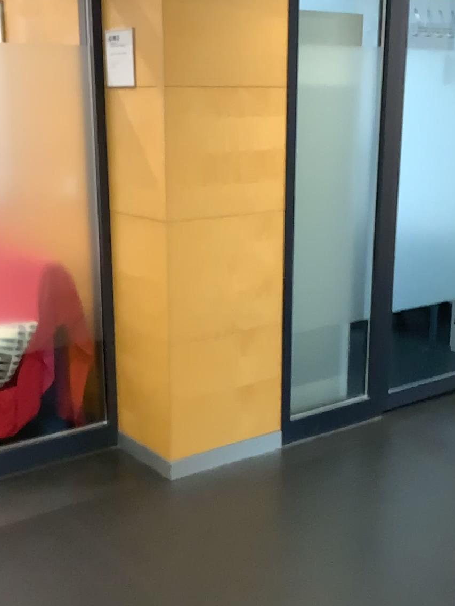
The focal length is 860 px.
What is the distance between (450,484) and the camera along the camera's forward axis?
137 inches

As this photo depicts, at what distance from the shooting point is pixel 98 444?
12.6 feet

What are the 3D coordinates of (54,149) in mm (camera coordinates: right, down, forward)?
(-710, -632, 3537)

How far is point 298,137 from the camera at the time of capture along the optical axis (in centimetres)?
370

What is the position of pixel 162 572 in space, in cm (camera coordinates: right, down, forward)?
(-22, 89, 282)

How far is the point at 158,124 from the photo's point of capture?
129 inches

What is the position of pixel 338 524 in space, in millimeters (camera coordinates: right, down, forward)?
(407, 815, 3137)

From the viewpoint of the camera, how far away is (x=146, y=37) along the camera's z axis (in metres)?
3.27

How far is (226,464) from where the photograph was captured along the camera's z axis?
3626mm

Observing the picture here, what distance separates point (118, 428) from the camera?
12.7ft

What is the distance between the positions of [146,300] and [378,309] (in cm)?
120

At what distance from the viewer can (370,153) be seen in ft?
12.9

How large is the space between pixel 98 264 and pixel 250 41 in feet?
3.70

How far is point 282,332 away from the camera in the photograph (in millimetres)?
3766

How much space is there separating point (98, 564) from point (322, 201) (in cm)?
197

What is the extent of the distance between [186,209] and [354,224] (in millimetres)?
1007
